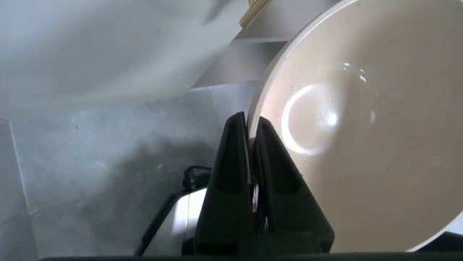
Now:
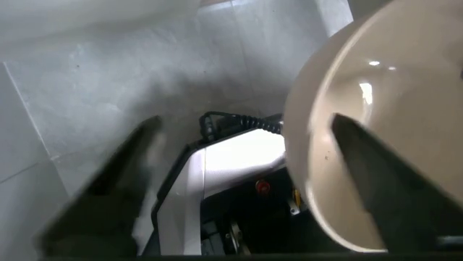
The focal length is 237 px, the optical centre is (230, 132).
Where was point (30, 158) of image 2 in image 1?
[12, 210]
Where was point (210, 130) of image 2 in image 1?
[192, 180]
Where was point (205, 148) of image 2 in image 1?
[189, 195]
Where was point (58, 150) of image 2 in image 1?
[39, 204]
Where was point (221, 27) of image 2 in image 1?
[199, 103]
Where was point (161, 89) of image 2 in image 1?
[146, 149]
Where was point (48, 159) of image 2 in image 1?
[27, 213]
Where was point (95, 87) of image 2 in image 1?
[89, 146]
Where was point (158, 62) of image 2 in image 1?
[147, 128]
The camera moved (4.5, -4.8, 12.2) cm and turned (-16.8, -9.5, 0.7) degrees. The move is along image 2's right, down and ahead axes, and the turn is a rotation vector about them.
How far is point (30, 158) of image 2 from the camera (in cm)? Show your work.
In image 1: (12, 210)
Lens distortion: small
With the camera's turn undone = (12, 210) rotated by (16.8, 9.5, -0.7) degrees = (84, 135)
Shift in x = 84 - 30 = 54 px
Pixels from centre = 84 - 230 = -146 px
Depth = (focal length × move right - pixels from centre × move ahead) / shift = (237 × 4.5 - (-146) × 12.2) / 54 = (1066.5 - (-1781.2)) / 54 = 2847.7 / 54 = 52.7 cm
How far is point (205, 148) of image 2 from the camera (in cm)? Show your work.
In image 1: (189, 195)
Lens distortion: small
With the camera's turn undone = (189, 195) rotated by (16.8, 9.5, -0.7) degrees = (230, 124)
Shift in x = 230 - 205 = 25 px
Pixels from centre = 230 - 230 = 0 px
Depth = (focal length × move right - pixels from centre × move ahead) / shift = (237 × 4.5 - 0 × 12.2) / 25 = (1066.5 - 0) / 25 = 1066.5 / 25 = 42.7 cm
